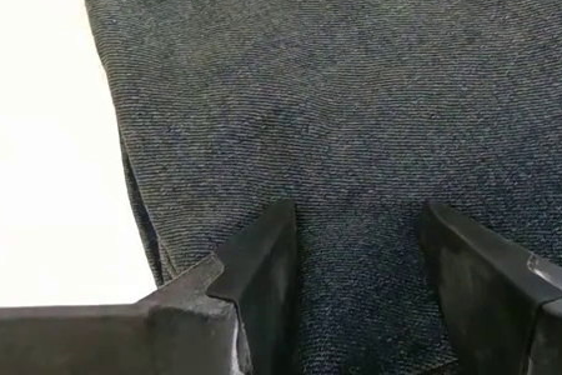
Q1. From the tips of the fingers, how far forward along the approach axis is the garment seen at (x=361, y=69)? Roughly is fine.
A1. Approx. 0.03 m.

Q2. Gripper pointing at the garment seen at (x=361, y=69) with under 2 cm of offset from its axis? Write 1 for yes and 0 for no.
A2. 0

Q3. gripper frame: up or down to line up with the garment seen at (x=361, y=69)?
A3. Up.

